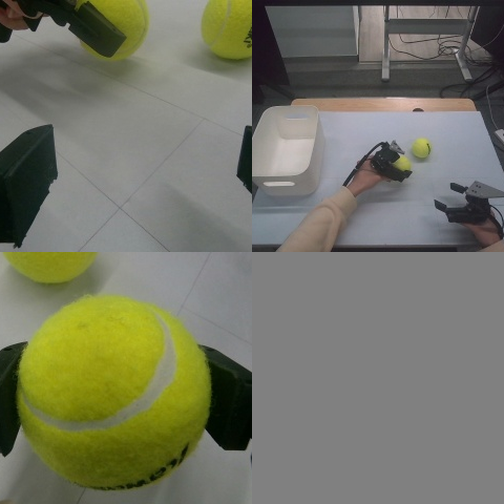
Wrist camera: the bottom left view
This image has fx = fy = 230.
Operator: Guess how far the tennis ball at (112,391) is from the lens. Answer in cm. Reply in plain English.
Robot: The depth of the tennis ball at (112,391) is 6.1 cm.
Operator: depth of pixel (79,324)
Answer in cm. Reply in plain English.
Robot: From where the picture was taken, pixel (79,324) is about 6.6 cm away.
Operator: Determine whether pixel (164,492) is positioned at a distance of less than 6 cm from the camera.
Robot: No
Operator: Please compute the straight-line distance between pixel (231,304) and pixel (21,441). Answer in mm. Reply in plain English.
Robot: The estimated distance from pixel (21,441) to pixel (231,304) is 182 mm.
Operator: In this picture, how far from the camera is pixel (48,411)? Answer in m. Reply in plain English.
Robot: Pixel (48,411) is at a depth of 0.064 m.
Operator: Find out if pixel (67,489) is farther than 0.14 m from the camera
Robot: No
